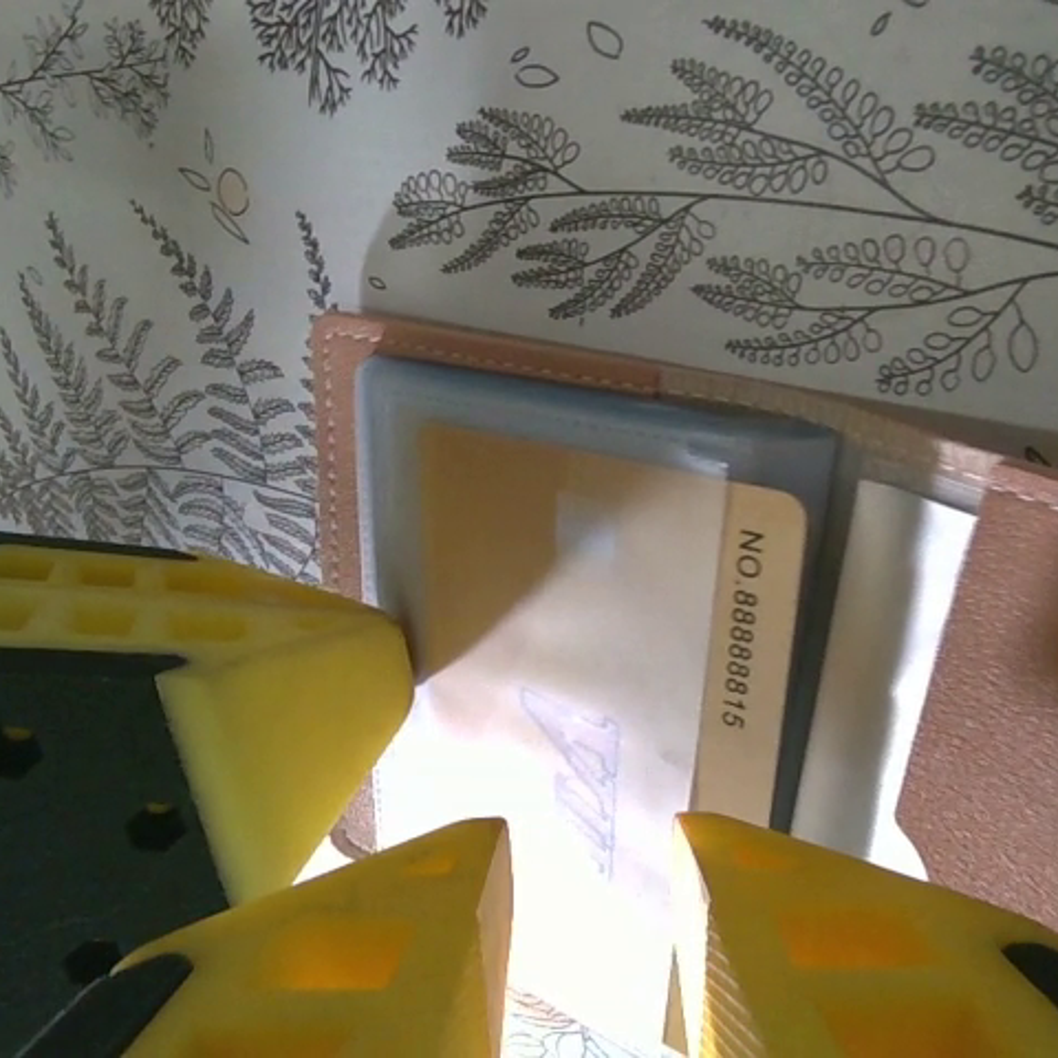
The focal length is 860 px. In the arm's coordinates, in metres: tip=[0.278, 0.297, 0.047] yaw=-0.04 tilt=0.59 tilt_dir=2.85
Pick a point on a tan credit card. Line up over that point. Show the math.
Tan credit card: pixel (598, 618)
Spot straight below the gripper: (677, 766)
Gap right in the picture: about -0.011 m
Gap up in the picture: about 0.019 m
Picture right, in the arm's axes = (cos(yaw), sin(yaw)) = (cos(-0.04), sin(-0.04)) = (0.999, -0.040)
Picture up, in the arm's axes = (-sin(yaw), cos(yaw)) = (0.040, 0.999)
Move = gap right * picture right + gap up * picture up = -0.011 * (0.999, -0.040) + 0.019 * (0.040, 0.999) = (-0.010, 0.019) m
New position = tip + move = (0.278, 0.297) + (-0.010, 0.019) = (0.268, 0.316) m
Length of the move = sqrt((-0.010)^2 + 0.019^2) = 0.021 m
Lined up to begin with (within 0.02 m)? 0.021 >= 0.02, so no
